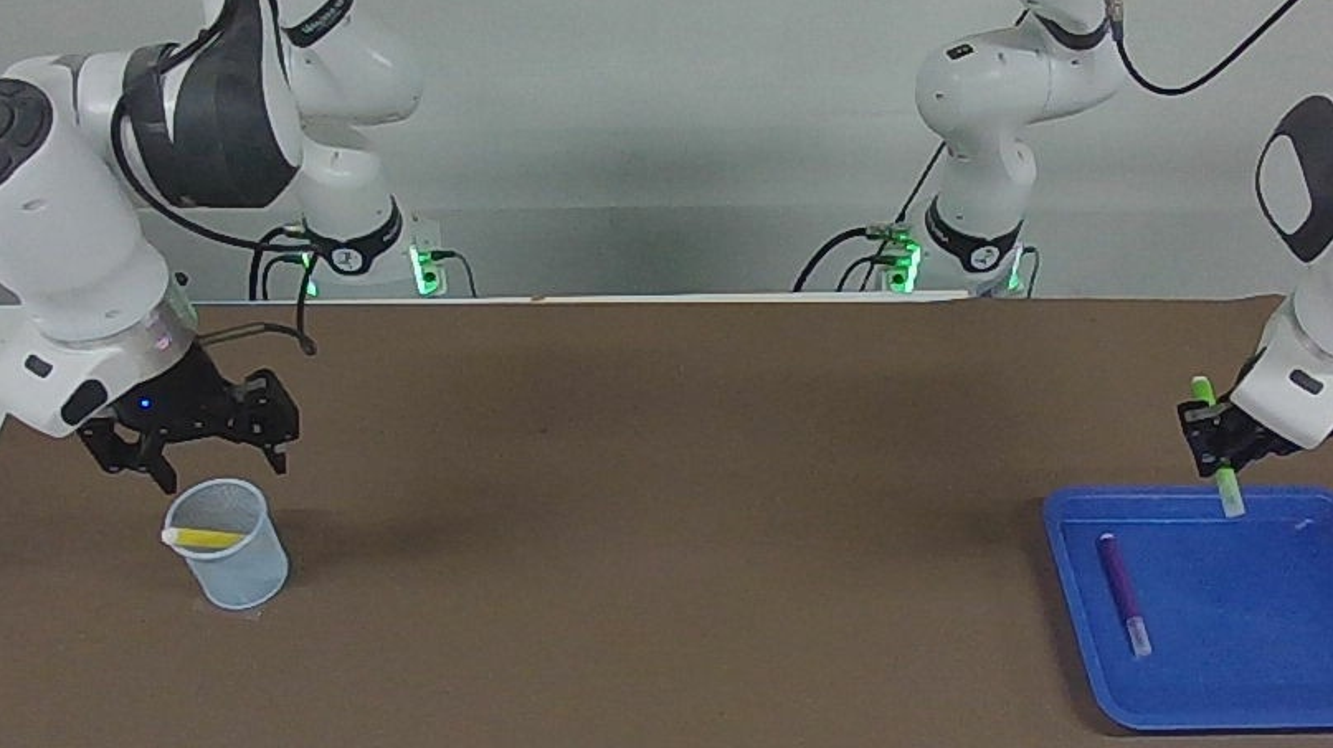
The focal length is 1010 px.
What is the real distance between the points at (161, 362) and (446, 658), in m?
0.405
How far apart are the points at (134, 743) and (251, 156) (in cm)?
56.3
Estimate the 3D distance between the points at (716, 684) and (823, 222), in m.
1.243
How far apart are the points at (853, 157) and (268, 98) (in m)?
1.398
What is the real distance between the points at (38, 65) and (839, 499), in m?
0.774
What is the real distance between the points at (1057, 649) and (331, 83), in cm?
94.8
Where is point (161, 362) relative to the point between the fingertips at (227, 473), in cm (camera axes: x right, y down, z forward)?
3.1, -6.8, -16.8
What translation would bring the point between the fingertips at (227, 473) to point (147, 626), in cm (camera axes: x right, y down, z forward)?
-14.0, 14.4, 14.5
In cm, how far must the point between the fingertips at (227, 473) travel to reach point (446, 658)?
26.5
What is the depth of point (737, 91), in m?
1.718
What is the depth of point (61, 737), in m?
0.911
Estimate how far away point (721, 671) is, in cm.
96.2
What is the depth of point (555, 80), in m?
1.684
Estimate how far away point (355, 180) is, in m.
1.214
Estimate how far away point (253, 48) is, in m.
0.628
